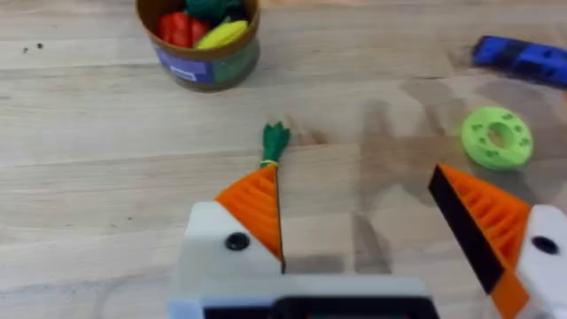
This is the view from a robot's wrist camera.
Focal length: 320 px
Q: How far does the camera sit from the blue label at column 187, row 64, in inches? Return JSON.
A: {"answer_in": 14.5}
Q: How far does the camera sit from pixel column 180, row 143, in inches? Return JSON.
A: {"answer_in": 16.3}
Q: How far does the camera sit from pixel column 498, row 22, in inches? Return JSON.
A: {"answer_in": 20.4}
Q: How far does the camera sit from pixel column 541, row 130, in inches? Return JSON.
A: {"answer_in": 18.0}
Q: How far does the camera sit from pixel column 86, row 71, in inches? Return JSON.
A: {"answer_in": 17.2}
